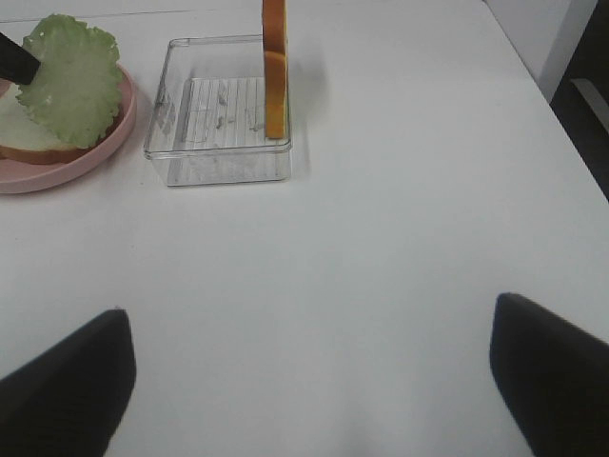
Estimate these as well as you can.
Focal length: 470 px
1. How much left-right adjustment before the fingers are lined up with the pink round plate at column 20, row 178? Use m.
From here, 0.25 m to the left.
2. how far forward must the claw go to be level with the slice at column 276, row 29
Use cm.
Approx. 34 cm.
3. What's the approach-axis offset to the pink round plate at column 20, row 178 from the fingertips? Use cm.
32 cm from the fingertips.
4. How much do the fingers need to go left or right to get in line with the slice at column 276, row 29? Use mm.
Around 17 mm to the left.
